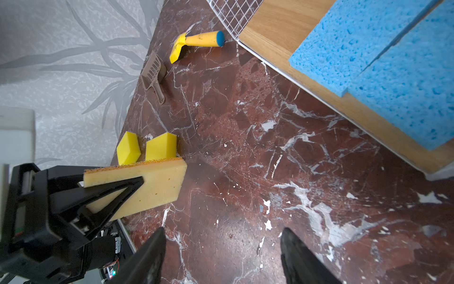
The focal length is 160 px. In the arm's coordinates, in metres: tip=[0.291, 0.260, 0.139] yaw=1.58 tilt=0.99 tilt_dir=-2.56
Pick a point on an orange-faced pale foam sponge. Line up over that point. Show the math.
Orange-faced pale foam sponge: pixel (159, 189)
Spot straight below the gripper: (288, 215)
Error right in the image ~ -0.146 m
Error up in the image ~ 0.029 m
Image right, in the arm's axes = (cos(yaw), sin(yaw)) = (cos(1.58), sin(1.58)) = (-0.009, 1.000)
Image up, in the arm's axes = (-sin(yaw), cos(yaw)) = (-1.000, -0.009)
Move = error right * image right + error up * image up = -0.146 * (-0.009, 1.000) + 0.029 * (-1.000, -0.009) = (-0.028, -0.146) m
New position = tip + move = (0.291, 0.260) + (-0.028, -0.146) = (0.263, 0.114) m
Length of the move = sqrt((-0.028)**2 + (-0.146)**2) = 0.149 m
Lined up already (within 0.02 m)? 0.149 >= 0.02, so no
